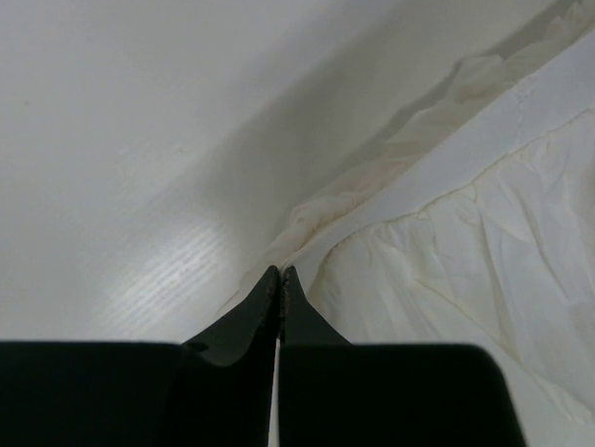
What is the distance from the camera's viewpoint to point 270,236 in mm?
230

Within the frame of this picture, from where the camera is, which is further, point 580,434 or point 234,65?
point 580,434

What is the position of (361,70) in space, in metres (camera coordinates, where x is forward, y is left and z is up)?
(0.221, -0.036, 0.087)

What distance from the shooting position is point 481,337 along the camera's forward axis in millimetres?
226

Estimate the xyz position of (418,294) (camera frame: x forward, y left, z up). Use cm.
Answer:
(21.4, -6.7, -4.0)

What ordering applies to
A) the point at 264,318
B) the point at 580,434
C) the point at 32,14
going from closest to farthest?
1. the point at 264,318
2. the point at 32,14
3. the point at 580,434

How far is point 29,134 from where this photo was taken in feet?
0.691

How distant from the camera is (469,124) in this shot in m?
0.206

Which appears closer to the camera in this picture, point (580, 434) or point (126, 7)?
point (126, 7)

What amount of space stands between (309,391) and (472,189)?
0.203 m

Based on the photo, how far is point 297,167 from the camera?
8.91 inches

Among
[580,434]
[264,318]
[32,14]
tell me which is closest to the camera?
[264,318]

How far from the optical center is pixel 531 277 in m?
0.218

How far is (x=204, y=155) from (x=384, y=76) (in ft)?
0.370

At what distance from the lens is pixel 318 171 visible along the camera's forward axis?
0.746 feet

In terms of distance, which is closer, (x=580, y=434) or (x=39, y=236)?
(x=39, y=236)

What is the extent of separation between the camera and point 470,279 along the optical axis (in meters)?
0.214

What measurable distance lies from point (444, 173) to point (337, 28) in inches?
3.95

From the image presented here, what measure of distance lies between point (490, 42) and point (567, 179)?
0.090 m

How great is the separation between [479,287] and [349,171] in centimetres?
9.9

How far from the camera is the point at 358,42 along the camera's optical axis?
0.719 ft

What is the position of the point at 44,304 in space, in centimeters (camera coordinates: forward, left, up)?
(22.5, 14.9, -4.8)

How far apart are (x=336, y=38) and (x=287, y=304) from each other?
0.564 feet
